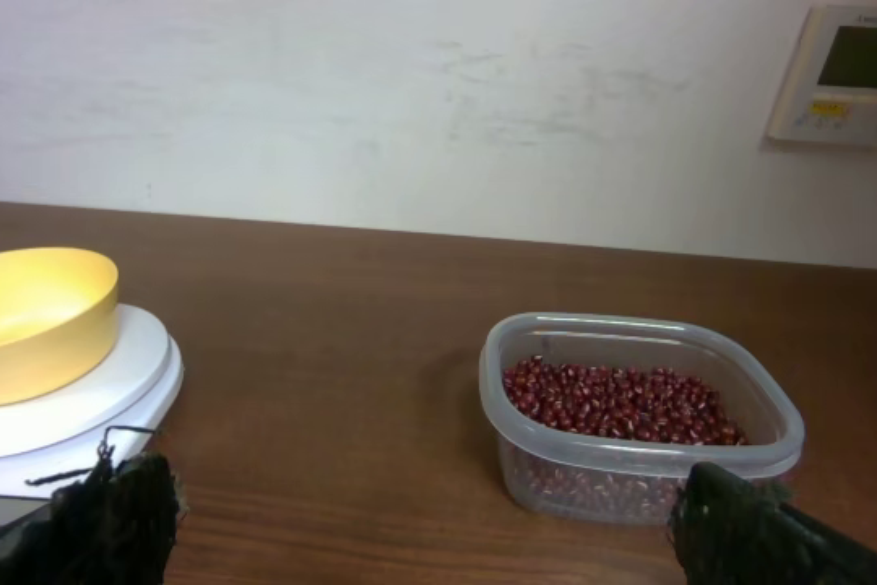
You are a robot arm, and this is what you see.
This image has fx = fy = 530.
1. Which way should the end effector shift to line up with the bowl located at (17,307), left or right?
left
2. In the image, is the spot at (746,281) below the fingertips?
no
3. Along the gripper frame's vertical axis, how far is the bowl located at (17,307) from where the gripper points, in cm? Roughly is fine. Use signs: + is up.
-8
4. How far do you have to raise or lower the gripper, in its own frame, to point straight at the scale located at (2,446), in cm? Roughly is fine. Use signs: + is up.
-12
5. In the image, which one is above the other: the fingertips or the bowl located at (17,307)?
the bowl located at (17,307)
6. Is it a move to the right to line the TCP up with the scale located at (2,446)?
no
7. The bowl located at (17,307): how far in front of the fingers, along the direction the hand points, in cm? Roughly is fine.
24
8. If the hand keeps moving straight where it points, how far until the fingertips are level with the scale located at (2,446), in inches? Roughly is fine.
6
